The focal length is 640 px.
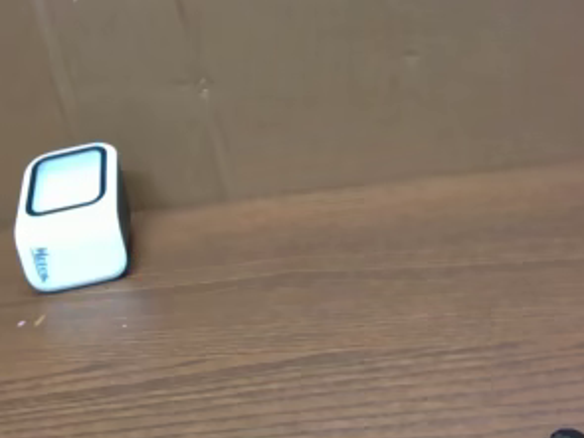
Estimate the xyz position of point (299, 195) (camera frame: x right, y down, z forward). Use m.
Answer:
(0.006, -0.023, 0.637)

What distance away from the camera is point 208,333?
0.448 meters

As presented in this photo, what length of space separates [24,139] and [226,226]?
9.70 inches

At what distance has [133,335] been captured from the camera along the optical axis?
0.460 meters

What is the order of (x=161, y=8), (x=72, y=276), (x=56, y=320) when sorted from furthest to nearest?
(x=161, y=8), (x=72, y=276), (x=56, y=320)

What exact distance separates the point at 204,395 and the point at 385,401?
0.355ft

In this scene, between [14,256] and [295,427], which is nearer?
[295,427]

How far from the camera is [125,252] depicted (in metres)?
0.531

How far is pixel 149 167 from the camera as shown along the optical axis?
654 mm

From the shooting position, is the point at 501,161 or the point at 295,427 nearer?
the point at 295,427

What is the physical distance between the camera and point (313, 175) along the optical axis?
63.6 centimetres

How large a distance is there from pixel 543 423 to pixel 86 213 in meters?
0.368

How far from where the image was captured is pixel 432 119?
596 mm

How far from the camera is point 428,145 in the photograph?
1.996 feet

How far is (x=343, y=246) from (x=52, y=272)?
24.3 centimetres

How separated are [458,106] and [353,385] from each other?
30.8 centimetres

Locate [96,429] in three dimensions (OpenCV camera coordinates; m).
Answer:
(-0.118, 0.126, 0.376)

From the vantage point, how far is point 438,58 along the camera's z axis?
57.1 cm

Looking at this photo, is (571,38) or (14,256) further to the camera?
(14,256)

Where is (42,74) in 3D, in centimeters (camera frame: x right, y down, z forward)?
(-24.9, -14.4, 62.1)

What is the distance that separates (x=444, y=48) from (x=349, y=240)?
0.186m

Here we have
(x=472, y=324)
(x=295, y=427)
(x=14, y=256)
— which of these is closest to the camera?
(x=295, y=427)

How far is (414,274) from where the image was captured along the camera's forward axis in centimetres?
47.4
